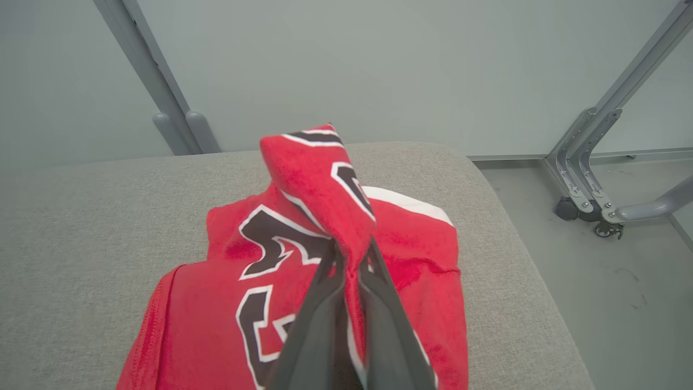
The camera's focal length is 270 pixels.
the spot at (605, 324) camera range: 57.8 centimeters
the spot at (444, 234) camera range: 23.7 centimeters
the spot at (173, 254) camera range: 24.4 centimeters
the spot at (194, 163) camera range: 32.8 centimeters
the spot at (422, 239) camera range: 22.6 centimeters
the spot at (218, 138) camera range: 65.4 centimeters
